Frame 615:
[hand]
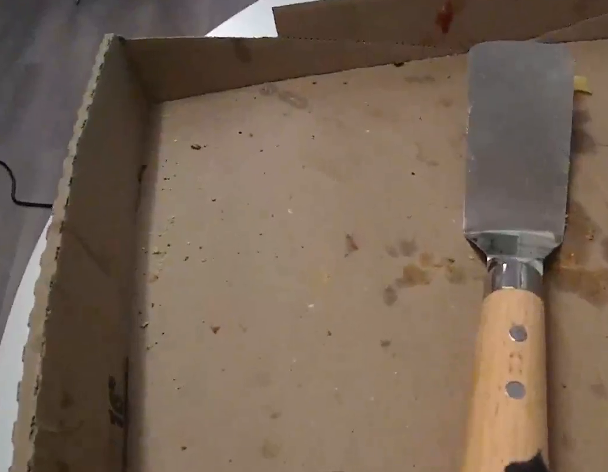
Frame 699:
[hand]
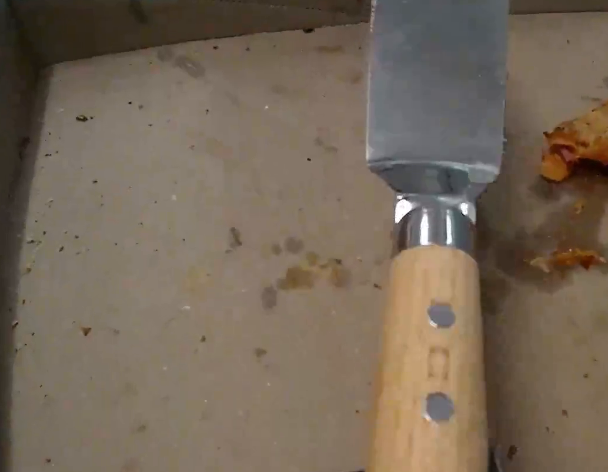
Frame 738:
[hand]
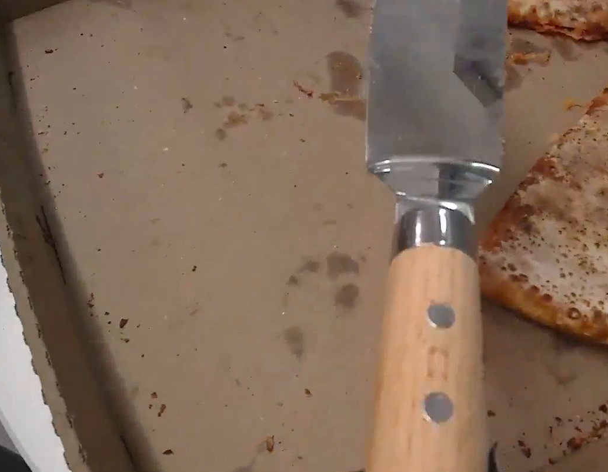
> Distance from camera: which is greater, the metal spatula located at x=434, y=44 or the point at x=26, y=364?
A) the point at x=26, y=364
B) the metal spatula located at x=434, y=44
A
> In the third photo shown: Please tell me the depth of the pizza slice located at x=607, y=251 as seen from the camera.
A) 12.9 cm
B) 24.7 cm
B
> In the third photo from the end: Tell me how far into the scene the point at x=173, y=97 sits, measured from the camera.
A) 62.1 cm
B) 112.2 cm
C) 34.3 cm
C
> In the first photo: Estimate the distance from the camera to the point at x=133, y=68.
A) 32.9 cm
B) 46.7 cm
A
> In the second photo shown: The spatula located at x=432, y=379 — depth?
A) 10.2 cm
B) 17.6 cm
A
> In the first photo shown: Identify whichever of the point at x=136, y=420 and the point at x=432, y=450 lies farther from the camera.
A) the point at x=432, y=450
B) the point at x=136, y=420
B
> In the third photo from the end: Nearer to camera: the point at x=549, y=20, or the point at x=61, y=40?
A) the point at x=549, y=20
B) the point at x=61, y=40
A
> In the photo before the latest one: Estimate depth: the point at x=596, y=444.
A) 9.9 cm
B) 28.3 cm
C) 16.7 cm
C
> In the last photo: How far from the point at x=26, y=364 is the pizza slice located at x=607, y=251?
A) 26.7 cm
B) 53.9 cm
A
